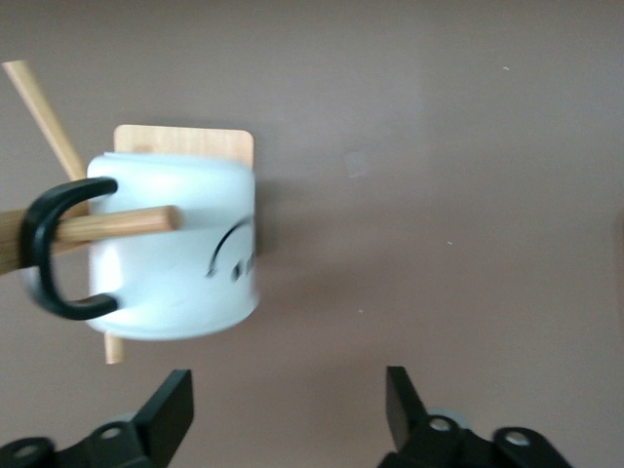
Please check if the fingers are aligned to the cup located at <176, 285> within 3 centimetres.
No
Give the fingertip-relative position of the black loop handle located at <42, 214>, gripper frame. No need to be exact.
Left 10 centimetres, up 7 centimetres, back 0 centimetres
How far in front of the tool tip does the cup located at <176, 285> sit along the gripper's pointing direction, ignoring sideways offset? No need to be exact.
4 centimetres
